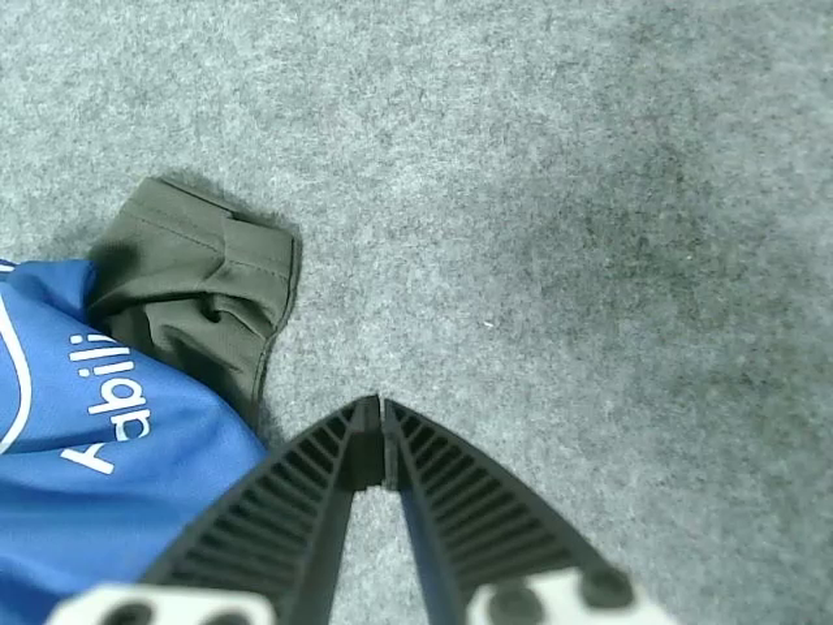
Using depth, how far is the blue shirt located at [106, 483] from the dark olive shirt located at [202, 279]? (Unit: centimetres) 7.9 cm
